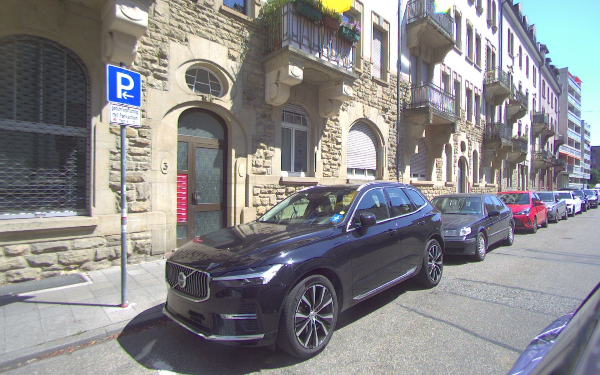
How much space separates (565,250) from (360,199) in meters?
6.69

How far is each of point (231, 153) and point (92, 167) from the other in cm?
284

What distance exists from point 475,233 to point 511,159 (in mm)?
22554

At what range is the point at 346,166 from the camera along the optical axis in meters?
10.2

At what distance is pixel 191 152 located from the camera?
679cm

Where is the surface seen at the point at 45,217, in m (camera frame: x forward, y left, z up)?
(4.94, 4.00, -0.51)

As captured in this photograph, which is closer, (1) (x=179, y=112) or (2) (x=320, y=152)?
(1) (x=179, y=112)

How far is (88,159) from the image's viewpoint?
18.1 feet

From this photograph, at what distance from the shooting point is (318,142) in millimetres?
9281

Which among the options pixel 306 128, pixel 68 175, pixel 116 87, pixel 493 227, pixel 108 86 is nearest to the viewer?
pixel 116 87

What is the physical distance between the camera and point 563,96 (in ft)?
165

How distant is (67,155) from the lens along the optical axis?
5336mm

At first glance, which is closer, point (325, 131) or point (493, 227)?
point (493, 227)

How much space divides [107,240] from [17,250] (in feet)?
3.84

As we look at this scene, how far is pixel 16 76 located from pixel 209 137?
3.32 metres

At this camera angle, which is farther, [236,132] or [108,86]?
[236,132]

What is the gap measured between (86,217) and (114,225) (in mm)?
473

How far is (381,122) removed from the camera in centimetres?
1170

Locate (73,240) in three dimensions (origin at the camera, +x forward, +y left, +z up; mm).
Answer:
(5102, 3654, -887)

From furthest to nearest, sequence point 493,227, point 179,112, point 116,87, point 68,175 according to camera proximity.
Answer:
1. point 493,227
2. point 179,112
3. point 68,175
4. point 116,87

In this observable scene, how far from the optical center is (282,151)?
9132 mm

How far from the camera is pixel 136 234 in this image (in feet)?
18.8

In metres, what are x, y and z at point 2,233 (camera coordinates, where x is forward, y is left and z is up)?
(4.48, 4.25, -0.69)
